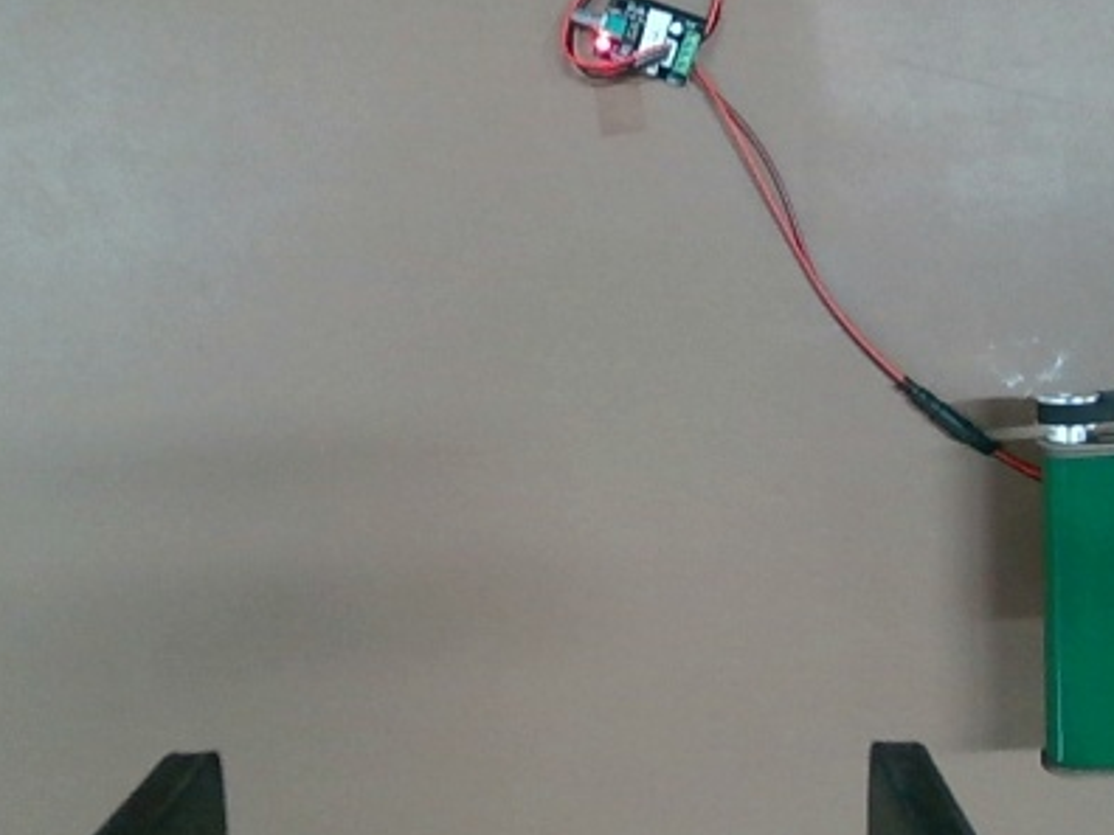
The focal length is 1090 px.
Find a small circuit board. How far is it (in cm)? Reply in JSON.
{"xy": [634, 23], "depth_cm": 53.8}
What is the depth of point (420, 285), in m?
0.56
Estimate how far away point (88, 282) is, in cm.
56.8
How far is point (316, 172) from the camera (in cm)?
55.9
